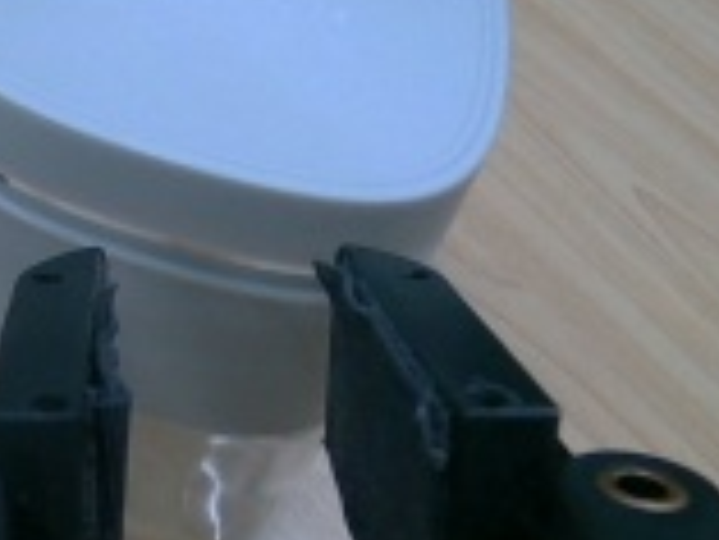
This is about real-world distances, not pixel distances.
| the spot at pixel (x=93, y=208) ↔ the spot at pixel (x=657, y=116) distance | 26cm |
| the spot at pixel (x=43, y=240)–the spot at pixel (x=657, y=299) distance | 21cm |
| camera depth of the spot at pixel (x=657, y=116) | 34cm |
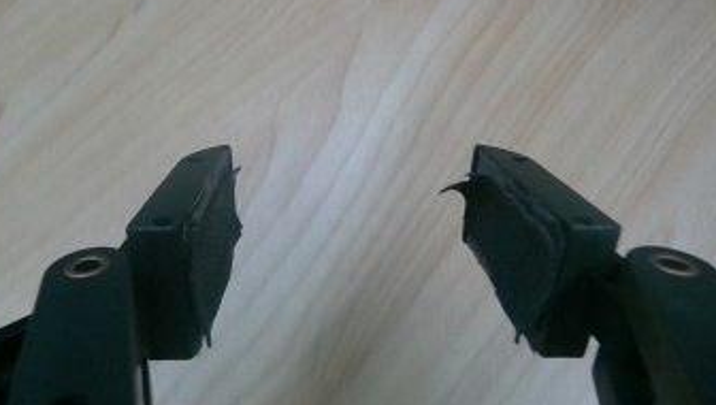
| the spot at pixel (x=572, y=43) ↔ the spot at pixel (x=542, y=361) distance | 13cm |
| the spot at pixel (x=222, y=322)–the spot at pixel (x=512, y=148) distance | 12cm |
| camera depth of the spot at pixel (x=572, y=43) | 20cm |
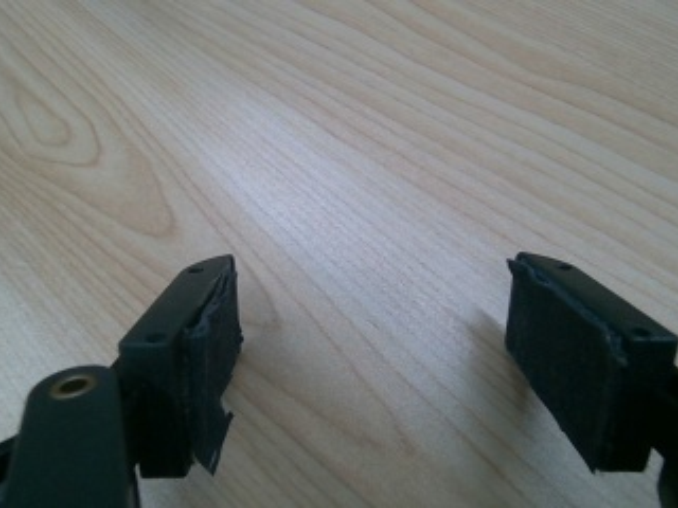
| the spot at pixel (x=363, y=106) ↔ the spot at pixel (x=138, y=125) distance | 7cm |
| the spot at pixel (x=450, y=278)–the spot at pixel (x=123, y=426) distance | 9cm |
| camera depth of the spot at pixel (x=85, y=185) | 13cm |
